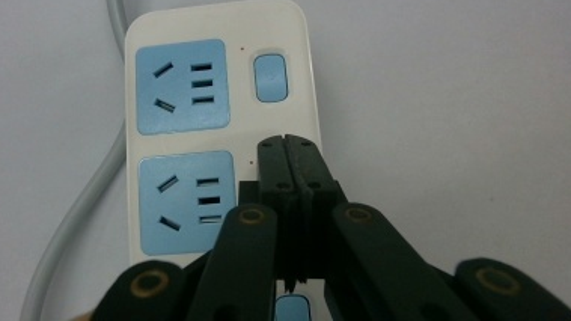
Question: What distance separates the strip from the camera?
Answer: Around 11.7 cm.

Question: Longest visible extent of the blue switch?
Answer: Around 1.8 cm.

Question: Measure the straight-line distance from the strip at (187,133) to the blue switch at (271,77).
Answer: Around 3.7 cm.

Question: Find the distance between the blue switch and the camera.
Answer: Around 12.0 cm.

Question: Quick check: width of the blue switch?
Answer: Around 1.1 cm.

